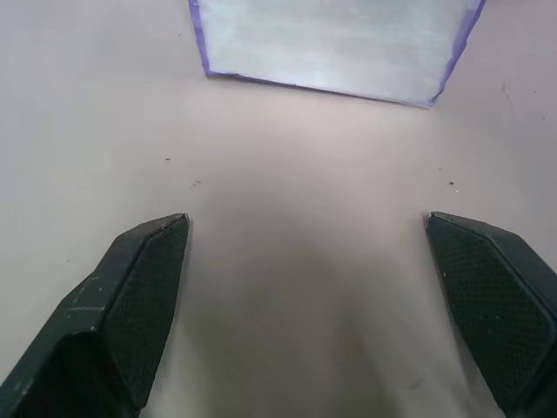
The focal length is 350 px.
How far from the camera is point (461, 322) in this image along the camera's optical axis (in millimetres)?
78

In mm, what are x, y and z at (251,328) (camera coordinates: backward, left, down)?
(-87, 7, 30)

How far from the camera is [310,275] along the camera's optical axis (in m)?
0.093

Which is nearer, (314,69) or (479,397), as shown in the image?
(479,397)

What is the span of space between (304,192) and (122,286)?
0.059m

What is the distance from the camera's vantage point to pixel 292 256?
95 millimetres

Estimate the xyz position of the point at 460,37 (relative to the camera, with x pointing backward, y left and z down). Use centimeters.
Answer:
(-9.9, -5.3, -5.1)

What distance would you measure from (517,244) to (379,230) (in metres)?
0.031

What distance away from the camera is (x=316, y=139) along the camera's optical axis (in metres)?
0.112

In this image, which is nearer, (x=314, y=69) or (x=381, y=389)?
(x=381, y=389)

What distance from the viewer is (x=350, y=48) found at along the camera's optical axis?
0.348 ft

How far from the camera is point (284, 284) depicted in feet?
0.301

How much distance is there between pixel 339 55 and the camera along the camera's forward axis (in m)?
0.109

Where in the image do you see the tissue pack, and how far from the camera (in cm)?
(335,44), 10.6 cm

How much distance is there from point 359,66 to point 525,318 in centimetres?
8.5

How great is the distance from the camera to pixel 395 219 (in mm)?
92

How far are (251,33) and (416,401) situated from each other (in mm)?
112
